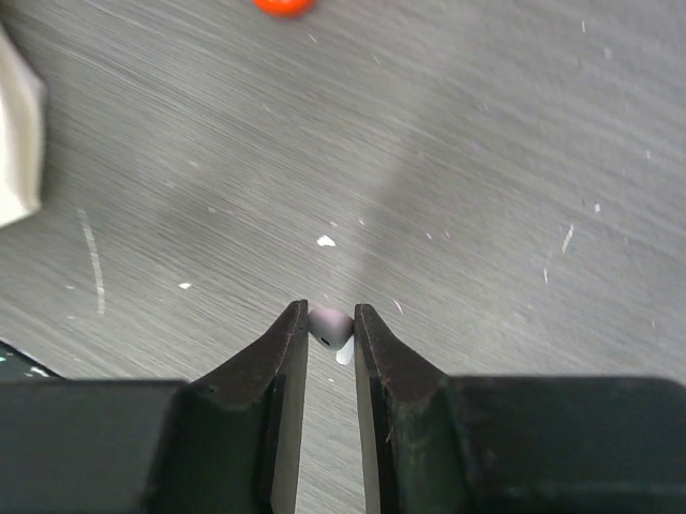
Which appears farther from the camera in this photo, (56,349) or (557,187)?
(56,349)

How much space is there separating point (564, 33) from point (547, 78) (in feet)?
0.088

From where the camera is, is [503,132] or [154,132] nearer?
[503,132]

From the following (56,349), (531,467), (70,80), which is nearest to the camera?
(531,467)

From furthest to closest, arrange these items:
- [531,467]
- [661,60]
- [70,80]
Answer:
[70,80], [661,60], [531,467]

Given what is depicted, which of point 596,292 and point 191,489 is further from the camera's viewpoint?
point 596,292

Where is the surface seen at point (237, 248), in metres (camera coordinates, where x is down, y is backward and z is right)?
(-0.009, -0.292, -0.069)

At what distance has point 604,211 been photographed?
0.257 meters

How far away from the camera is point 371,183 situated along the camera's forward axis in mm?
274

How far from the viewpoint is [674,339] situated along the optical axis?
10.21 inches

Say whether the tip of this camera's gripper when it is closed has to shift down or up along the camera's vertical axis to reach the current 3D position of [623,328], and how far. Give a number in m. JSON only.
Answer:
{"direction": "down", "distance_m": 0.024}

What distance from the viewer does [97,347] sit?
0.315 m

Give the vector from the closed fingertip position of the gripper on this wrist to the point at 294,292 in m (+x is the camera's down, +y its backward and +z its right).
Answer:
(0.003, -0.140, -0.027)

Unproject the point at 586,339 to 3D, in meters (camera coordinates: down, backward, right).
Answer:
(0.050, -0.267, 0.159)

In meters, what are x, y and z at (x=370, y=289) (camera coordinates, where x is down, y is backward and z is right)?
(0.019, -0.282, 0.022)

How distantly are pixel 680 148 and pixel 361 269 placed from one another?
0.203 meters

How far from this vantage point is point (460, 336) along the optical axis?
277 millimetres

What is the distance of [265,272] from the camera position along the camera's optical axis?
291mm

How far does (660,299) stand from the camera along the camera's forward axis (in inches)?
10.15

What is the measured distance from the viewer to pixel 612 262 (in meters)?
0.259

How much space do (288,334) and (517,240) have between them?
0.204 metres

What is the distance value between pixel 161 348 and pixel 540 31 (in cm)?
32.8

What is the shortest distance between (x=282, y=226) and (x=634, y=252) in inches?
8.76

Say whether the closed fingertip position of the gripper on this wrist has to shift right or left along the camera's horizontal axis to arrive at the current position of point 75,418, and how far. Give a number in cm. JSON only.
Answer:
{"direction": "left", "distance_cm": 1.8}

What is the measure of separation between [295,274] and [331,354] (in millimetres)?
61

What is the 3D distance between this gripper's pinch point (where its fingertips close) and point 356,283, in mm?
134

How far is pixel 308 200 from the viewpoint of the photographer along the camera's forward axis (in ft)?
0.922
